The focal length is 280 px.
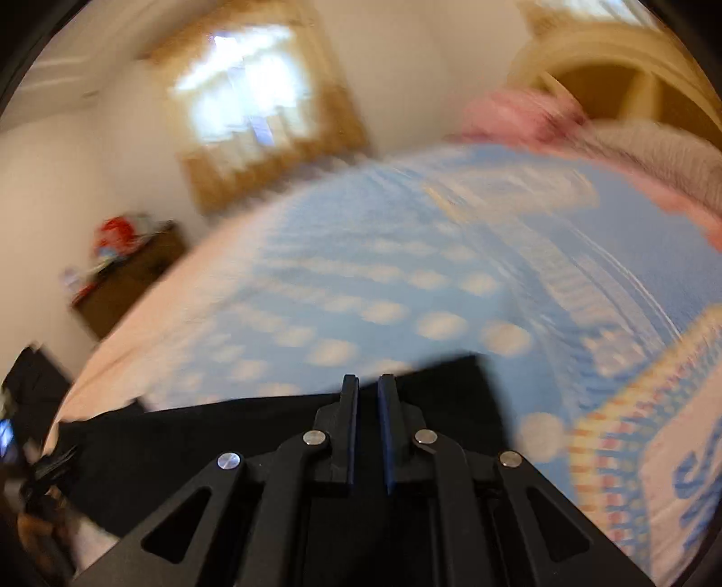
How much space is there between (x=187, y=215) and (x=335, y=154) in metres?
1.425

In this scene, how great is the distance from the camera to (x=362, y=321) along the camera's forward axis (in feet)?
0.785

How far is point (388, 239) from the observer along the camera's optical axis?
35.9cm

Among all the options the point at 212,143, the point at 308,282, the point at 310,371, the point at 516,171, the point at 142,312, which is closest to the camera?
the point at 310,371

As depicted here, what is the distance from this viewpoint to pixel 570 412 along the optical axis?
0.114 m

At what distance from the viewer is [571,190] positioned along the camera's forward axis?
325 mm

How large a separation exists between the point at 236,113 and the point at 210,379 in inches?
89.71

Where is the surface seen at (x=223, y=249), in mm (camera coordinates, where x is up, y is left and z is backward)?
(184, 415, -738)

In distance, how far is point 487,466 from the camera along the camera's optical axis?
0.202ft

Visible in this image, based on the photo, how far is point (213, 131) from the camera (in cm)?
165.9

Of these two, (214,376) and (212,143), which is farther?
(212,143)

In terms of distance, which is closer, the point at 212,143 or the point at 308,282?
the point at 308,282

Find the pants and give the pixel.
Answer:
[226, 434]

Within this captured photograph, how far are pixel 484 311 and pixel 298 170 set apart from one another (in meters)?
2.198

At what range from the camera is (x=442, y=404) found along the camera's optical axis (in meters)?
0.146

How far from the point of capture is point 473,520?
4.1 centimetres

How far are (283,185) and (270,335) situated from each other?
2.129 meters

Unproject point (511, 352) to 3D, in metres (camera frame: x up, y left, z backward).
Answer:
(-0.027, -0.094, -0.158)
